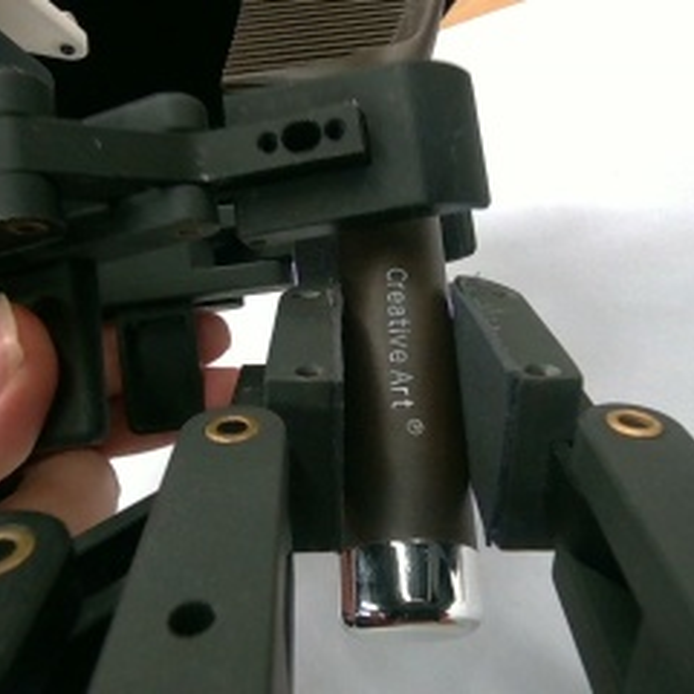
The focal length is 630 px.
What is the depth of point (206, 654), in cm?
4.5
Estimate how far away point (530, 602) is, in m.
0.160
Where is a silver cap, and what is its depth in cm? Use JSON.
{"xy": [409, 591], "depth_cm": 8.2}
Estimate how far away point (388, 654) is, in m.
0.177
